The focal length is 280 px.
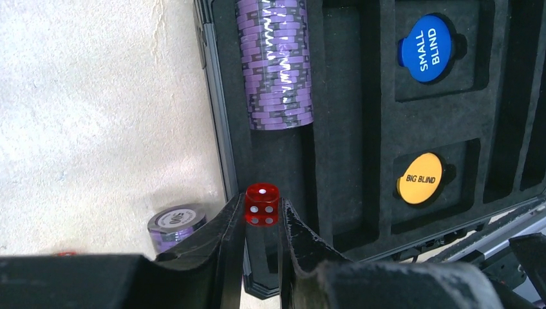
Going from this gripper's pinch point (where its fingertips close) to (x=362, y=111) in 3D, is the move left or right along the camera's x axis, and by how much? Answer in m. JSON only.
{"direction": "right", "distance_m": 0.072}

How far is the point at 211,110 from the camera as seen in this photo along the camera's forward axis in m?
0.202

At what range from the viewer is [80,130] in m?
0.179

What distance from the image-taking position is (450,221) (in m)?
0.245

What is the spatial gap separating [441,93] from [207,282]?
230mm

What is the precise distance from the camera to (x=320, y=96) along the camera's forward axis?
6.81 inches

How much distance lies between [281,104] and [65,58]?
13.6 cm

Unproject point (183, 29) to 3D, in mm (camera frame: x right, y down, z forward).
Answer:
(-62, -84, 185)

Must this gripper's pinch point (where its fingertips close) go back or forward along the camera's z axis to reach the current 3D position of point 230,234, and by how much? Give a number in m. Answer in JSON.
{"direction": "back", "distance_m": 0.057}

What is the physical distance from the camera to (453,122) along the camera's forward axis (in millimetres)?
215

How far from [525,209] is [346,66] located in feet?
1.248

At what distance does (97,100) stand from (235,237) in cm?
15.0

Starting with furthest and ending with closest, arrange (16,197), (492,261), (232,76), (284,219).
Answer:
(492,261) → (16,197) → (232,76) → (284,219)

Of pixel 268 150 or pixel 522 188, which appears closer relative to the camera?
pixel 268 150

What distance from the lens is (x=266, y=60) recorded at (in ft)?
0.469

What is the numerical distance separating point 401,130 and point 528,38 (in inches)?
5.88

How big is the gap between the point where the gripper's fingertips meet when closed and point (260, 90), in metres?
0.060

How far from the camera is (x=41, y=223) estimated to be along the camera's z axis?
18.5cm

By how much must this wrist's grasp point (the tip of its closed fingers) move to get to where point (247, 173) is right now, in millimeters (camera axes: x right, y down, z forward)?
(-10, -14, 22)

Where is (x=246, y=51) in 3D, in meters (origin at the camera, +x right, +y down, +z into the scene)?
(-0.016, -0.055, 0.147)

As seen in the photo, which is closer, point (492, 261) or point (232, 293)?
point (232, 293)

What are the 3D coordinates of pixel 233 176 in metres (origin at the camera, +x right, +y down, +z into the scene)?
(-0.026, 0.013, 0.168)

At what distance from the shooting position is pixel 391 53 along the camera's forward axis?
182 millimetres

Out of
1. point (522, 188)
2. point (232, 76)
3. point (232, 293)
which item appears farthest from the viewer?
point (522, 188)

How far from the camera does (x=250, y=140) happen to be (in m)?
0.166

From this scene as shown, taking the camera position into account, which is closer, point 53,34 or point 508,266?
point 53,34
